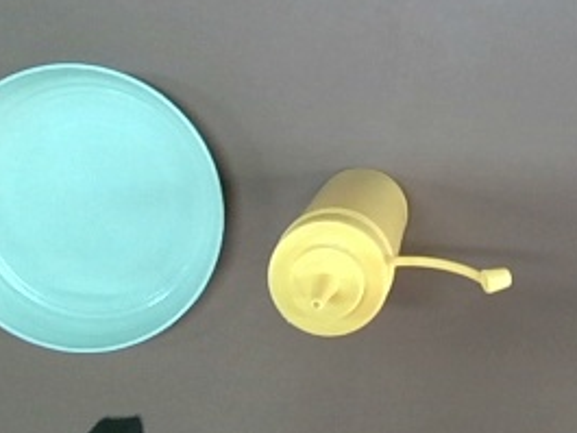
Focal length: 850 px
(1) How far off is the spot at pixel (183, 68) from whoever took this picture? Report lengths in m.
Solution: 0.595m
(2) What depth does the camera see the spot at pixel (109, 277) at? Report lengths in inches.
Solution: 24.8in
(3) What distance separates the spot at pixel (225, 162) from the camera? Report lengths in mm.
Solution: 603mm
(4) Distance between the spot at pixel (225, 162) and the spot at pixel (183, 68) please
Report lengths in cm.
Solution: 7.0cm
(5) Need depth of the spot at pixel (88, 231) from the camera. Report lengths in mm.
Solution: 626mm
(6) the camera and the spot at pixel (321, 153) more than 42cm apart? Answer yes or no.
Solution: yes
